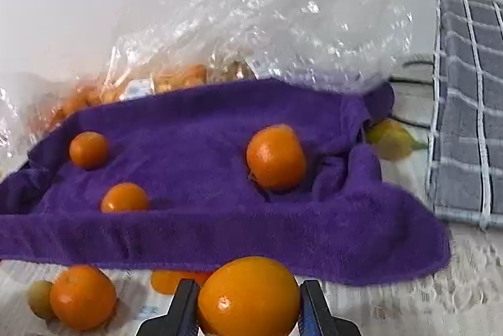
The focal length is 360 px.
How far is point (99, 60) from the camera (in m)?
0.550
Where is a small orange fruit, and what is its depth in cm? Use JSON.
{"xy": [249, 302], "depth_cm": 10.3}
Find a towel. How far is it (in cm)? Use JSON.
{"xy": [353, 229], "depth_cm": 17.0}
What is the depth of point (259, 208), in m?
0.186
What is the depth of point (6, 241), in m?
0.249
